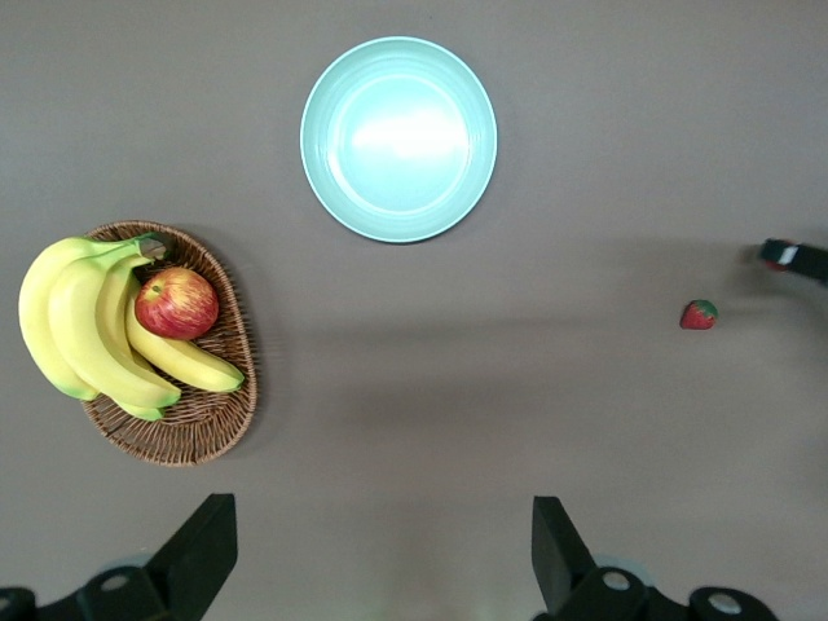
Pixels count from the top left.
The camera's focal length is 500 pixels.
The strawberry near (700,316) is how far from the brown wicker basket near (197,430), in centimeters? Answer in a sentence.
The direct distance between the brown wicker basket near (197,430) and the strawberry near (700,316) works out to 57.2 centimeters.
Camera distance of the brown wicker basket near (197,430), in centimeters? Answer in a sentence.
The estimated depth of the brown wicker basket near (197,430) from the camera is 57.7 centimeters.
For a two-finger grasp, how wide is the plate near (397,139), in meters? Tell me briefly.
The plate near (397,139) has a width of 0.197 meters.
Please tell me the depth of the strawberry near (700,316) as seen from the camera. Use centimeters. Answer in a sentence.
The strawberry near (700,316) has a depth from the camera of 52.8 centimeters.
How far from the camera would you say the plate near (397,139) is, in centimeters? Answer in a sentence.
Looking through the camera, the plate near (397,139) is about 51.6 centimeters away.
